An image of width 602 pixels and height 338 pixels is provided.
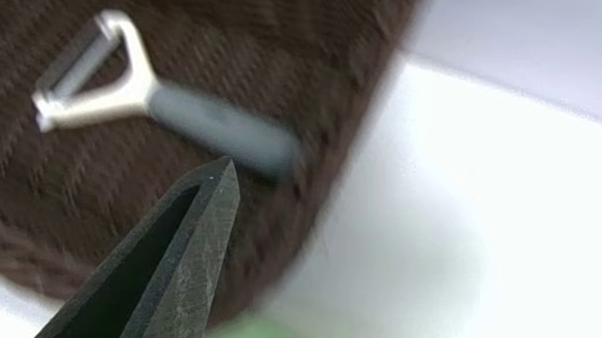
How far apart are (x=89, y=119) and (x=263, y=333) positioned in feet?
0.49

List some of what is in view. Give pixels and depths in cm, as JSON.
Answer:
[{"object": "peeler", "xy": [154, 102], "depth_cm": 34.4}]

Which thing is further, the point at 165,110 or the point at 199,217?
the point at 165,110

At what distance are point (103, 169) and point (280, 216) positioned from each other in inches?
6.16

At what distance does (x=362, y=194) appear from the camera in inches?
13.41

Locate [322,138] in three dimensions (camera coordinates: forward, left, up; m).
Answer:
(0.235, -0.009, 0.011)

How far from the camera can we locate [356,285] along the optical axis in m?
0.32

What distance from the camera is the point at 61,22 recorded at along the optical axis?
40.2cm

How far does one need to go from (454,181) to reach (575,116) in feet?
0.26

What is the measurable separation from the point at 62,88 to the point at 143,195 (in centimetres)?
8.0

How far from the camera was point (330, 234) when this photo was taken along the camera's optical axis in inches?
13.09

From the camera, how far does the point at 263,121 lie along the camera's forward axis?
0.32m

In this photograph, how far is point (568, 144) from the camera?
333 millimetres

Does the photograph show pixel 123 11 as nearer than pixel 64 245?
No

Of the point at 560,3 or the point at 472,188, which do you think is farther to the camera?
the point at 472,188

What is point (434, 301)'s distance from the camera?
304 millimetres

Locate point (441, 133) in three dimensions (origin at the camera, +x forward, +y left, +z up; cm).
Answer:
(35.0, -7.7, 2.0)

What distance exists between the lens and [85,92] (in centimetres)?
37.5
